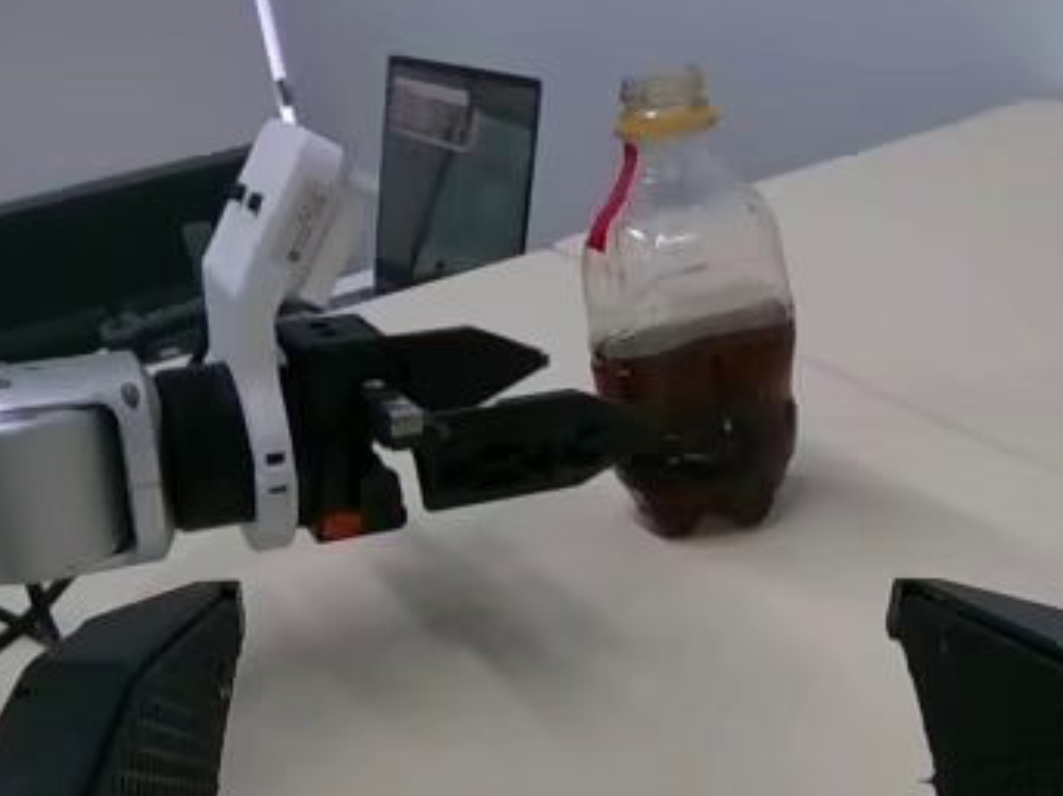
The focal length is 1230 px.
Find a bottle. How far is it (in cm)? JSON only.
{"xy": [685, 256], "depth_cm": 38.0}
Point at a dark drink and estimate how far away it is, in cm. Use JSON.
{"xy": [704, 380], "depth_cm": 39.0}
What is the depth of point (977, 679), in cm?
8.8
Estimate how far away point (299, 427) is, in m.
0.345
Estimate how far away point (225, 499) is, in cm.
34.4
